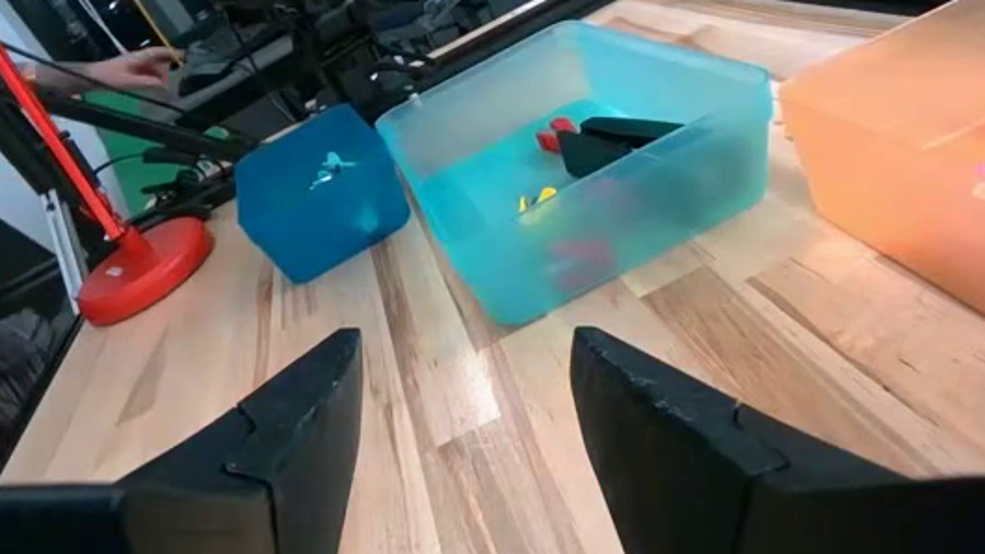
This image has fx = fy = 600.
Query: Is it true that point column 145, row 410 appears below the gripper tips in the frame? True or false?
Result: True.
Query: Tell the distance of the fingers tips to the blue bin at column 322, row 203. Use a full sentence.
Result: Measured from the fingertips, the blue bin at column 322, row 203 is 36 centimeters away.
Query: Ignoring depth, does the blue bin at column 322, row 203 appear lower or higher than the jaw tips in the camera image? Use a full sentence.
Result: The blue bin at column 322, row 203 is higher in the camera image.
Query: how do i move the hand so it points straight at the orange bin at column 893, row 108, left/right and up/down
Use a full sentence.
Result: Aligning the claw with the orange bin at column 893, row 108 in the end effector's frame takes 23 centimeters to the right and 2 centimeters up.
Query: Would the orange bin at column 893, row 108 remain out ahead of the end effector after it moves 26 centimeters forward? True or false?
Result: False
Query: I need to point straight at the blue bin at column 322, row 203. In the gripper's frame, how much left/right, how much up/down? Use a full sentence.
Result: The alignment correction needed for the blue bin at column 322, row 203 in the gripper frame is 8 centimeters to the left and 7 centimeters down.
